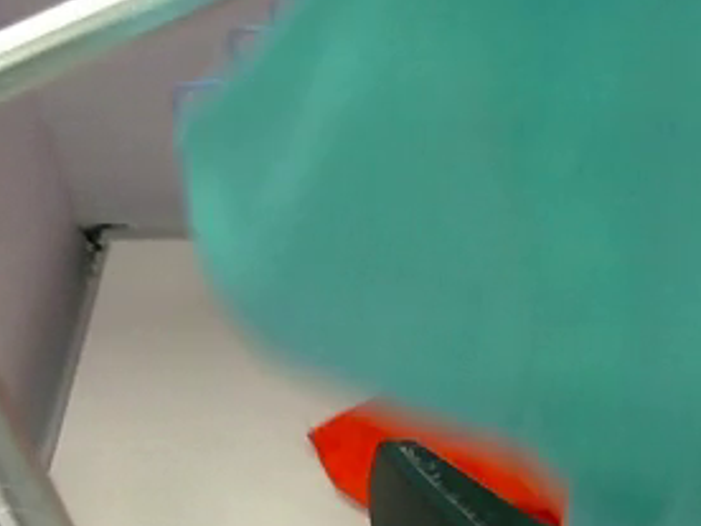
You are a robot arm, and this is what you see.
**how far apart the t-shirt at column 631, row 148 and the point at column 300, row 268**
6.7 centimeters

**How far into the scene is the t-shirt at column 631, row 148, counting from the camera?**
19.9 centimeters

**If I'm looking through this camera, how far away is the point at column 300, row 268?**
21.1 centimeters

